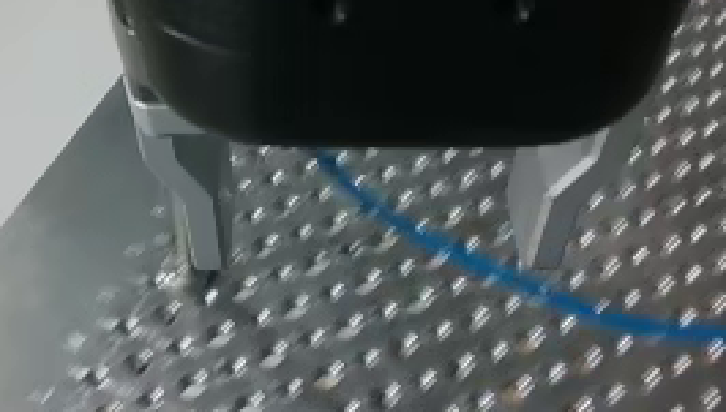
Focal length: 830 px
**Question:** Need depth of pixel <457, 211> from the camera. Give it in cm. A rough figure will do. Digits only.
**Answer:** 32

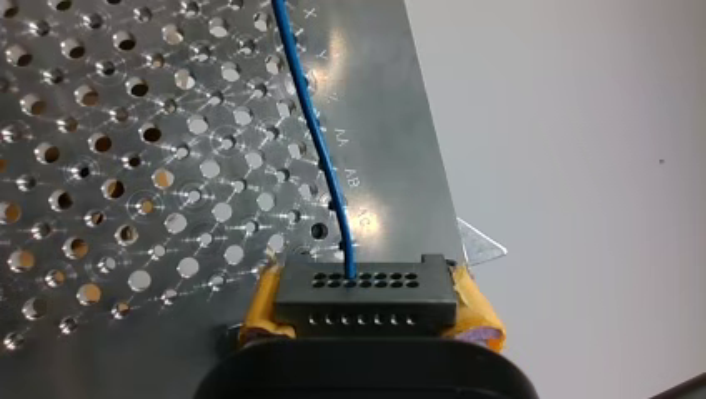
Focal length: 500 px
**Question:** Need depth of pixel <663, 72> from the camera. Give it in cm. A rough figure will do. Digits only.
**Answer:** 33

